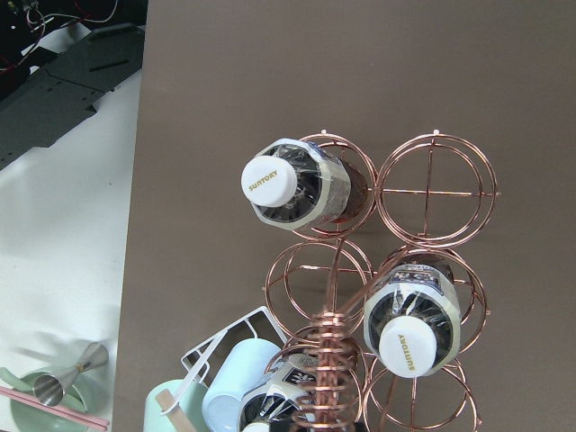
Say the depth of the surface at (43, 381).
0.585 metres

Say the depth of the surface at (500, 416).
0.494 metres

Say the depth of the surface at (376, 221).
0.487 metres

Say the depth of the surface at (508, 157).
0.460 metres

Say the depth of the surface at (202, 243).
0.517 metres

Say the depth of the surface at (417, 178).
0.475 metres

